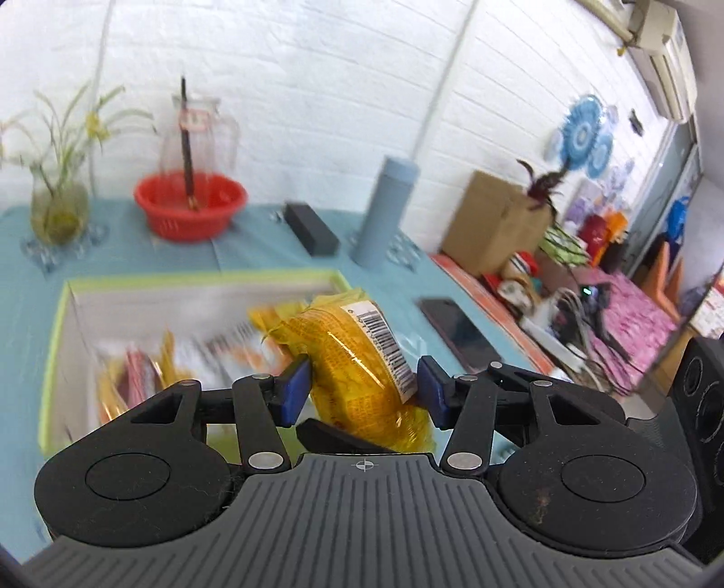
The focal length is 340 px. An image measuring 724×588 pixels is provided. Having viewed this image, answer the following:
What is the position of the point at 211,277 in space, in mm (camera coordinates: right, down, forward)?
(-148, -5, 292)

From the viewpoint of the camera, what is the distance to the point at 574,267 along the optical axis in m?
0.97

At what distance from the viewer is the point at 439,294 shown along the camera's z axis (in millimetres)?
588

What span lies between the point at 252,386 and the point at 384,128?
2.247 ft

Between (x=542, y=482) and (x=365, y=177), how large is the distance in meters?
0.74

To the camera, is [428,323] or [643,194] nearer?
[428,323]

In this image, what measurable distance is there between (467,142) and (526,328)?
48.8 centimetres

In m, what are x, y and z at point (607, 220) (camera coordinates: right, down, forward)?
(1.218, -0.324, 1.388)

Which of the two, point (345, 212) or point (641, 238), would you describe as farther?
point (641, 238)

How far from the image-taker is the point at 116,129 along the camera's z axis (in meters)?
0.41

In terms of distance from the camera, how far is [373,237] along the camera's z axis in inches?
21.79

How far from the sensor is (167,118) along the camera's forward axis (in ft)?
1.49

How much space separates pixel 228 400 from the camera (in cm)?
8.8

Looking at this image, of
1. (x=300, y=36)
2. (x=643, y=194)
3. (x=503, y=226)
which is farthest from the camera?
(x=643, y=194)

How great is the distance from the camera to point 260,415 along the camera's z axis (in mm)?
77

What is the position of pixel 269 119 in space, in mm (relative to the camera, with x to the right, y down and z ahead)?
(-184, -303, 550)

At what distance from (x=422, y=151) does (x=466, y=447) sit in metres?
0.77

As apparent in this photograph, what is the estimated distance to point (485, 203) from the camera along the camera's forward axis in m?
0.84

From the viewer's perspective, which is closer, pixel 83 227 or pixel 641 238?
pixel 83 227

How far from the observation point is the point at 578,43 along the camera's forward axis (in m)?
0.69

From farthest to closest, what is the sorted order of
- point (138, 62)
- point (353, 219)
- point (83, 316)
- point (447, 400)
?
point (353, 219), point (138, 62), point (83, 316), point (447, 400)

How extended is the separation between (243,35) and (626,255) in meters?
2.79

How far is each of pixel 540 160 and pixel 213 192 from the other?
3.172 ft
